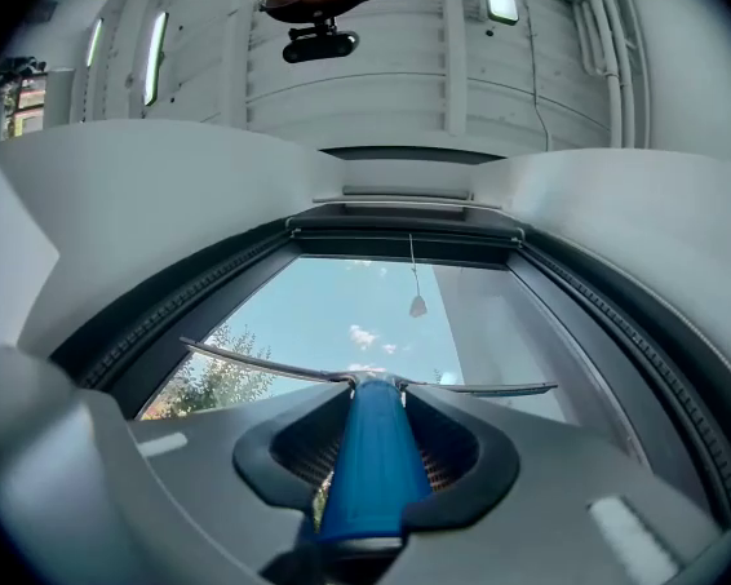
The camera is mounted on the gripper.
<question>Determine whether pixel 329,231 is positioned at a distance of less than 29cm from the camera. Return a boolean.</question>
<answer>false</answer>
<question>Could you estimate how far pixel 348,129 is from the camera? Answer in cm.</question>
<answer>117.2cm</answer>
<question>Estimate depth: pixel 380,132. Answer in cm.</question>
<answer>100.5cm</answer>
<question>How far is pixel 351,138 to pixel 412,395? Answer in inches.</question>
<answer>55.8in</answer>
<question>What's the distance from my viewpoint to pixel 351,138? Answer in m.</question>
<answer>1.053m</answer>
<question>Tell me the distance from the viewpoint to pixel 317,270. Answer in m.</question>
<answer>0.526m</answer>
